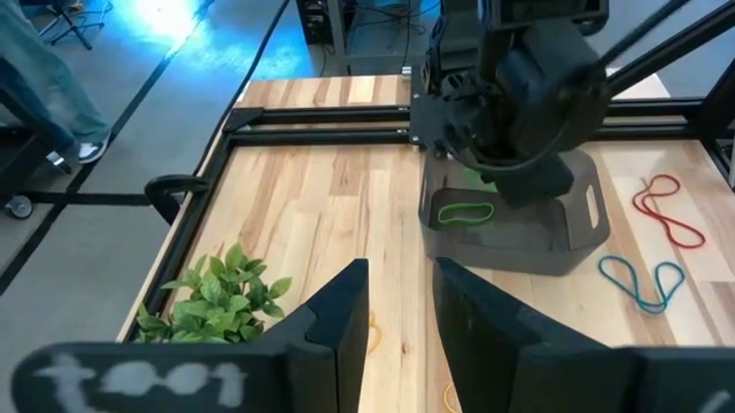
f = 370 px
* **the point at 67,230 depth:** 1718 millimeters
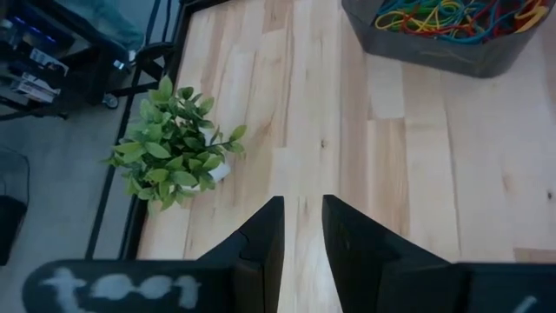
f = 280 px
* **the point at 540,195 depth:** 266 millimeters
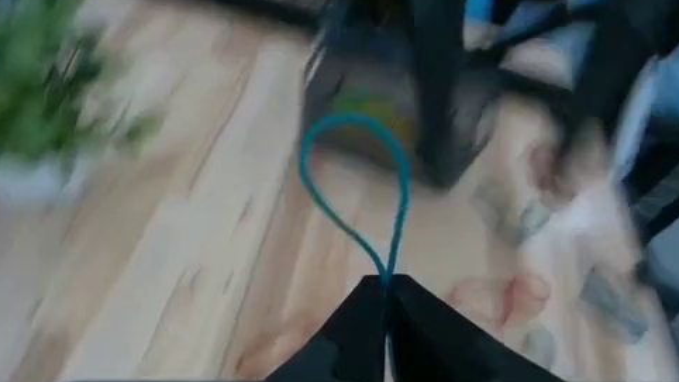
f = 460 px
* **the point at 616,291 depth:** 454 millimeters
